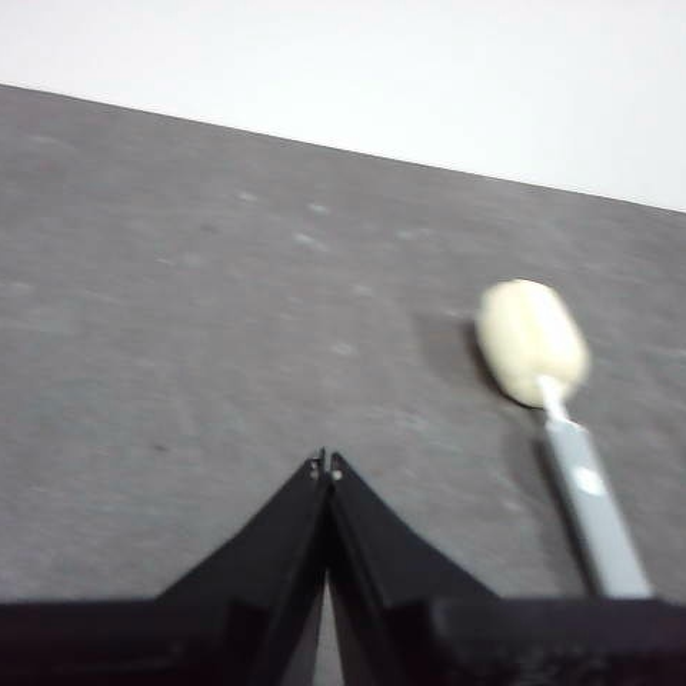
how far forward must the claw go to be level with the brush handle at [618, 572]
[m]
0.106
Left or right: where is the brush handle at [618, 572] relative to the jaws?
right
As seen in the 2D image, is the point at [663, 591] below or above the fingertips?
below
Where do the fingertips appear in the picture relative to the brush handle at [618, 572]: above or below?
above
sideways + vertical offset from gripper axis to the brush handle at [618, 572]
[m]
right by 0.122 / down by 0.112
